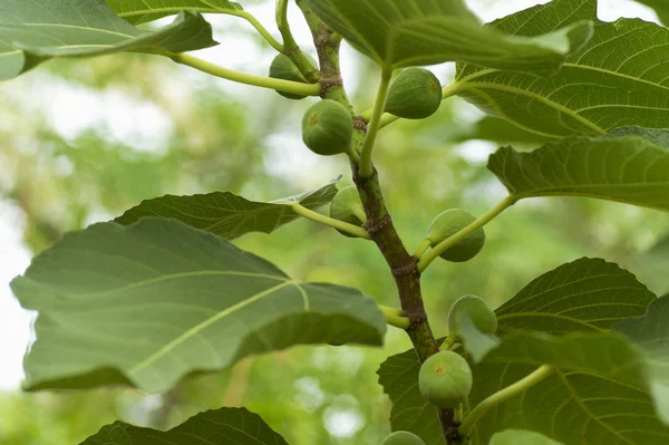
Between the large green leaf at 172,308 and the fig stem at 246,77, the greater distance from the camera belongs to the fig stem.
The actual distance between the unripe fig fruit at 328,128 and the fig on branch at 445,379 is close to 15.0 centimeters.
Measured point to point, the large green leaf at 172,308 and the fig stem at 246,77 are 18.0 centimeters apart.
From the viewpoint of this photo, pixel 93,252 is 70.6 centimeters away.
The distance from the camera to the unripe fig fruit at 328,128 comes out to 73.9 centimeters.
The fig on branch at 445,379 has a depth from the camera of 72.4 centimeters.
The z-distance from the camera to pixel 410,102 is 77.3 centimeters.
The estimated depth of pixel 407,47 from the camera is 69.8 centimeters.
